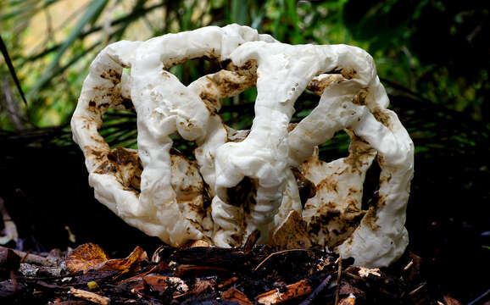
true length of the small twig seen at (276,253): 24 mm
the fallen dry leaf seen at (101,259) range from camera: 309 mm
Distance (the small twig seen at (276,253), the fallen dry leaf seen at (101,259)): 84 mm
